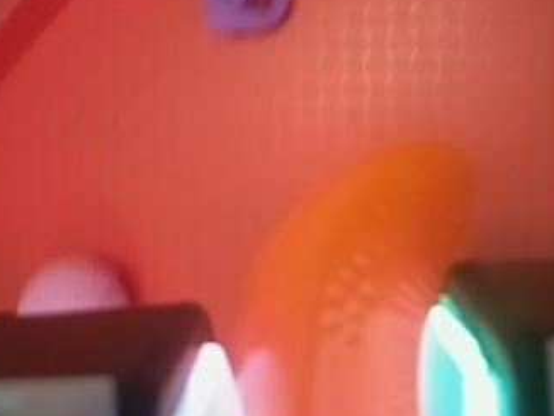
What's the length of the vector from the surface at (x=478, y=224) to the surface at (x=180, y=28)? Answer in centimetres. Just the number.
13.6
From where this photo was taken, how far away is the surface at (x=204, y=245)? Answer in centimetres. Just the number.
22.9
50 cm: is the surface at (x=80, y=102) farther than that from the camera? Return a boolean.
False
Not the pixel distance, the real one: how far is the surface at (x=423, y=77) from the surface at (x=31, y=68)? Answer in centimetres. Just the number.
16.1
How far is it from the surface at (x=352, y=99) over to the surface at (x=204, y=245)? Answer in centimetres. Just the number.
8.2
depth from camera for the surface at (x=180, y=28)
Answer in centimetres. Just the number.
21.7
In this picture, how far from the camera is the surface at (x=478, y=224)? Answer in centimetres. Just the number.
20.2
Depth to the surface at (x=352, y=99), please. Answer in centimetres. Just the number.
20.5
